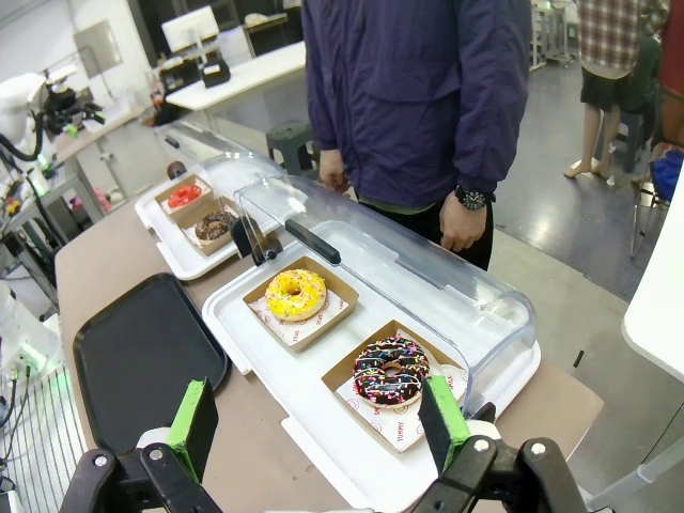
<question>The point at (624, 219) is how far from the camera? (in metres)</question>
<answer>The point at (624, 219) has a depth from the camera of 1.741 m.</answer>
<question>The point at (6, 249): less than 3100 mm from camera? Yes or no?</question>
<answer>yes</answer>
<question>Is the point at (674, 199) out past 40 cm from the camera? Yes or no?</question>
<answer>yes</answer>
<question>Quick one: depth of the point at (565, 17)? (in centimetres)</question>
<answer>From where the picture was taken, the point at (565, 17) is about 338.4 cm away.</answer>
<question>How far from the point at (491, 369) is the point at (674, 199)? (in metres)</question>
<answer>A straight line from the point at (674, 199) to the point at (491, 369) would be 0.715 m long.</answer>
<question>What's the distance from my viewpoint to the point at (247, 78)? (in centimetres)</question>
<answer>The z-distance from the camera to the point at (247, 78) is 194.5 cm.</answer>
